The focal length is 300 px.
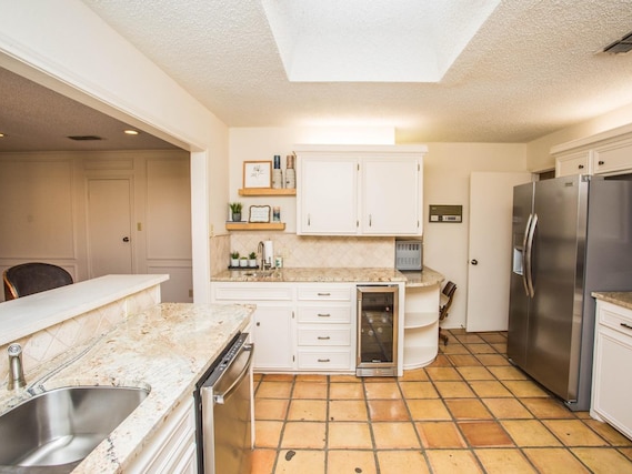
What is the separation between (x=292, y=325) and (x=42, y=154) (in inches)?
171

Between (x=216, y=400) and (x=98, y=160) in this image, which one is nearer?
(x=216, y=400)

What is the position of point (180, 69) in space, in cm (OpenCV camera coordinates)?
(-89, -111, 204)

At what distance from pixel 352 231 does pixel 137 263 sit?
3210 millimetres

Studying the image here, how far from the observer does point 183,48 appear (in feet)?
5.87

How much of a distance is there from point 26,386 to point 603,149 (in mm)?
3741

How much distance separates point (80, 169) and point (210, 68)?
3.45m

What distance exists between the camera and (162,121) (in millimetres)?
2056

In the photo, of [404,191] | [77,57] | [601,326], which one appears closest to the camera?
[77,57]

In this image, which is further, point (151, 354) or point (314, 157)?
point (314, 157)

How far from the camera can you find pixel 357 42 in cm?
203

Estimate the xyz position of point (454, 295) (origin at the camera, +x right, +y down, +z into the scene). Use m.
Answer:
(1.83, 0.77, 3.83)

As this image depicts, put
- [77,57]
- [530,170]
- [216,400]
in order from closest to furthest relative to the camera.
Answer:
[216,400] → [77,57] → [530,170]

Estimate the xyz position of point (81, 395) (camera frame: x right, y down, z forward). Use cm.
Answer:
(-81, 55, 108)

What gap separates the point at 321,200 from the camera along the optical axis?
302 cm

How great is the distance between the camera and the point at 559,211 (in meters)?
2.22

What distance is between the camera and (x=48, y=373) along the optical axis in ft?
3.76

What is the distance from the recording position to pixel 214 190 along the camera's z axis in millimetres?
2972

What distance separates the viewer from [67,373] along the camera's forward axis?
1133 mm

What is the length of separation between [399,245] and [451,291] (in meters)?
0.82

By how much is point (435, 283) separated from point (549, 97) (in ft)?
5.98

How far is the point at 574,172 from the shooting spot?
262 centimetres

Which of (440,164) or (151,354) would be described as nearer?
(151,354)
